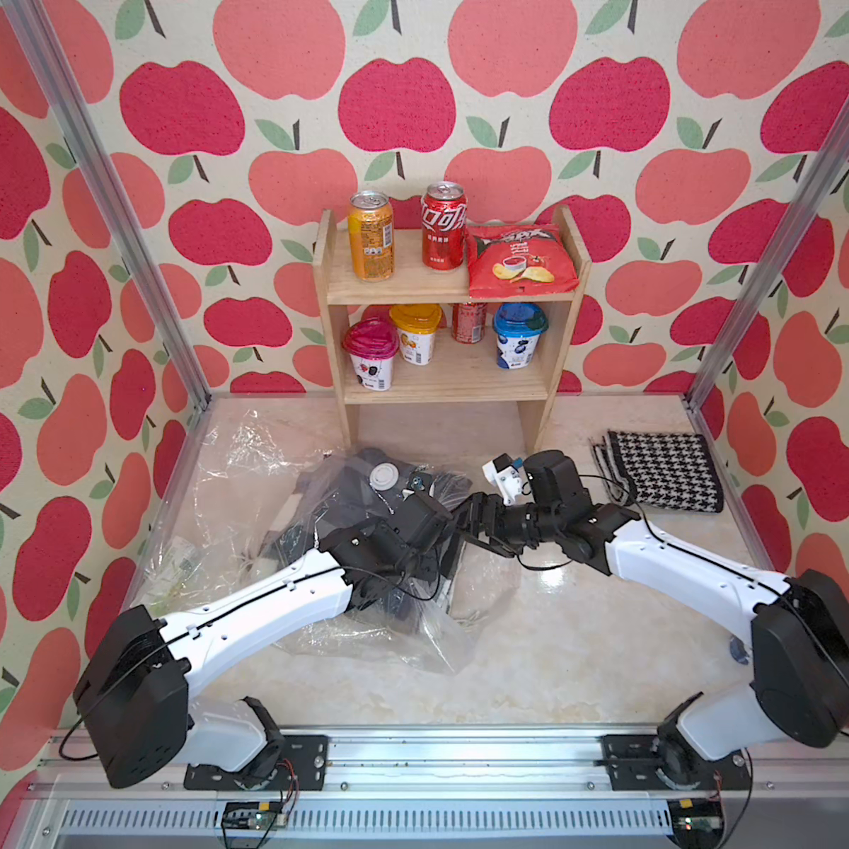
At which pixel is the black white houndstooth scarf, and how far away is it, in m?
(679, 470), 1.042 m
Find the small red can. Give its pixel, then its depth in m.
(468, 321), 0.982 m
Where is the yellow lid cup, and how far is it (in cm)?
(416, 325), 92.0 cm
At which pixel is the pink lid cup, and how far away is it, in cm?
(371, 343), 87.4 cm
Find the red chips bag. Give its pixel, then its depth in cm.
(504, 260), 76.3 cm
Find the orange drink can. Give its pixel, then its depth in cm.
(373, 235), 72.9 cm
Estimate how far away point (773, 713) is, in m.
0.476
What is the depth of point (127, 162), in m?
0.864
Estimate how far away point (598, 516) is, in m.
0.652
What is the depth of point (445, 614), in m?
0.875
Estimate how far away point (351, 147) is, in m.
0.861
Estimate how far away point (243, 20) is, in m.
0.736
